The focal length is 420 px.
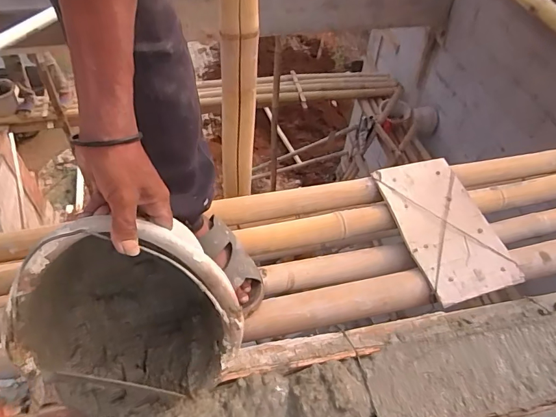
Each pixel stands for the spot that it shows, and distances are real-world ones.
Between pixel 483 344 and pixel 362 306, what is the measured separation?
0.202 m

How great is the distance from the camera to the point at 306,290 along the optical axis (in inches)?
29.43

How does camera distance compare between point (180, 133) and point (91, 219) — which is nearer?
point (91, 219)

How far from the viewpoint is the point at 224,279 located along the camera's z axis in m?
0.455

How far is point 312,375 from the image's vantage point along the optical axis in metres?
0.548

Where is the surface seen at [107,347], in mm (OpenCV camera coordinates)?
(-220, 180, 539)

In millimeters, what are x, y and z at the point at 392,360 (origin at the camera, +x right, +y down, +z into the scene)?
(158, 209, 574)

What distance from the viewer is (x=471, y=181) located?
3.573 ft

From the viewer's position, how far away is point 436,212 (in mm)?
844

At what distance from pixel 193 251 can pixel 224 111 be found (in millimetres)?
461

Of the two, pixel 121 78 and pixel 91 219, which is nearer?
pixel 121 78

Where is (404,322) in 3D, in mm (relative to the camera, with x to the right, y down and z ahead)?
(195, 176, 645)

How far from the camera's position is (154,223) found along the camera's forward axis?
424 millimetres

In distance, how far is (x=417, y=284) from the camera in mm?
761

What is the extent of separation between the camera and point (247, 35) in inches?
27.61

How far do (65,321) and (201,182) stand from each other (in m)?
0.268

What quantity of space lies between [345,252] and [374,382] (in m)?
0.290

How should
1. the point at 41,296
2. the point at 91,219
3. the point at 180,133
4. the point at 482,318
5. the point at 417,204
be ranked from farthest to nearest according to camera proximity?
1. the point at 417,204
2. the point at 482,318
3. the point at 180,133
4. the point at 41,296
5. the point at 91,219

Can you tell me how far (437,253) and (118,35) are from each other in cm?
65.1

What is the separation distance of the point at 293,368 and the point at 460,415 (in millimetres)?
220

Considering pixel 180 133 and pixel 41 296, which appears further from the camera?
pixel 180 133

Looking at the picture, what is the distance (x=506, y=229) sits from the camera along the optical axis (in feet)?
2.912

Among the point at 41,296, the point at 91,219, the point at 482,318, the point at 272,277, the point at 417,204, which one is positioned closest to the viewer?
the point at 91,219
